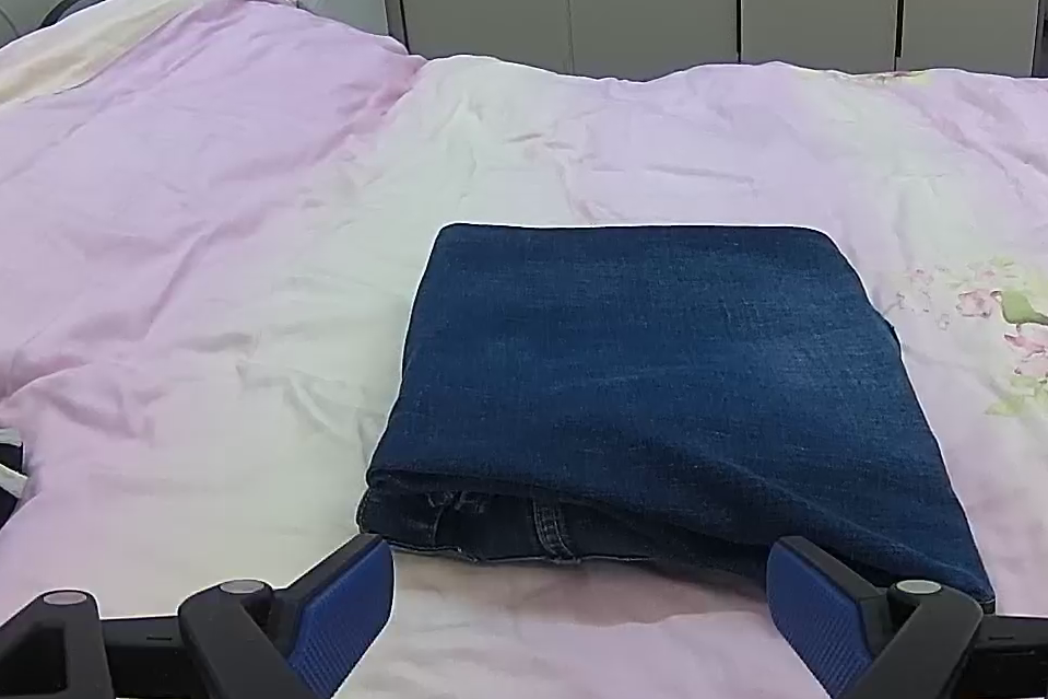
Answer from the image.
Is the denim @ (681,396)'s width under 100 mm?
Nope.
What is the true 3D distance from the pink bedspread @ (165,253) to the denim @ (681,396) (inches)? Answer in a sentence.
The vector from the pink bedspread @ (165,253) to the denim @ (681,396) has a length of 17.2 in.
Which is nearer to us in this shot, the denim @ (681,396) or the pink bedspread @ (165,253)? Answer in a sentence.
When the denim @ (681,396) and the pink bedspread @ (165,253) are compared by distance to the camera, the closer is the denim.
